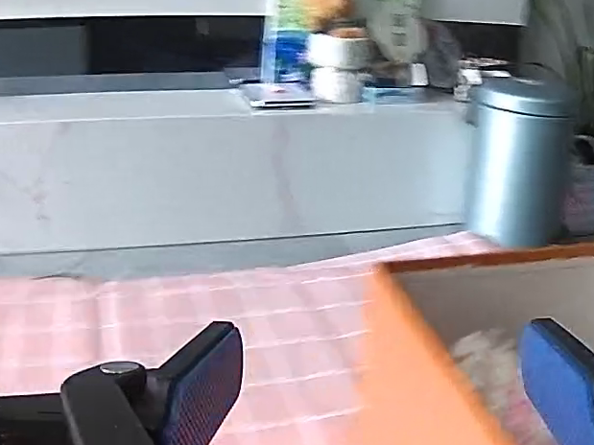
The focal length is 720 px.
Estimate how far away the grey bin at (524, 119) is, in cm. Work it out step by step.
Actual span: about 22.7 cm
Opposite edges: (474, 159), (568, 164)
Apparent span = sqrt((568 - 474)^2 + (164 - 159)^2) = 94 px
Distance = focal length * actual span / apparent span = 720 * 22.7 / 94 = 173.9 cm
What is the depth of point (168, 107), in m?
1.578
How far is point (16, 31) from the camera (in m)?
1.564
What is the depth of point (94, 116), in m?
1.476
